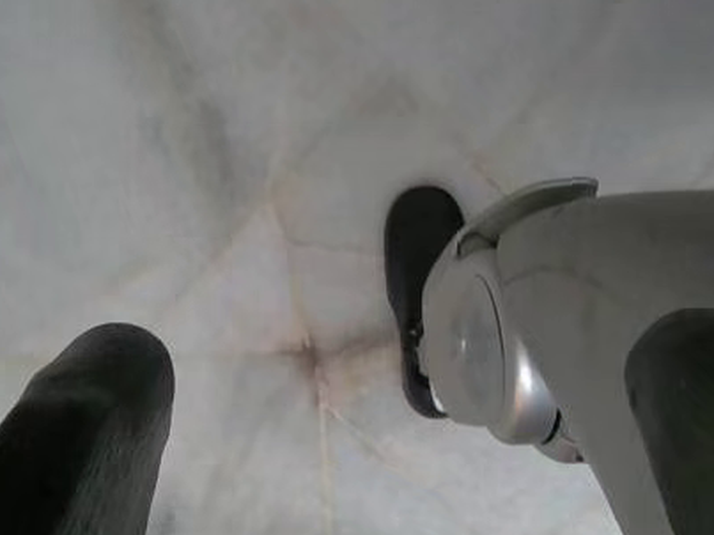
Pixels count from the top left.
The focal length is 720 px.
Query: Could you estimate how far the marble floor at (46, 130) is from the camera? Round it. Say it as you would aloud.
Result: fifty-nine centimetres
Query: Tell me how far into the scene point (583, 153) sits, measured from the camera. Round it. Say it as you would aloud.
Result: fifty-seven centimetres
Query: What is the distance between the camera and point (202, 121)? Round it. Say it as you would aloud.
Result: fifty-eight centimetres
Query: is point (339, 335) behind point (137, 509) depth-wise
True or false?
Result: true
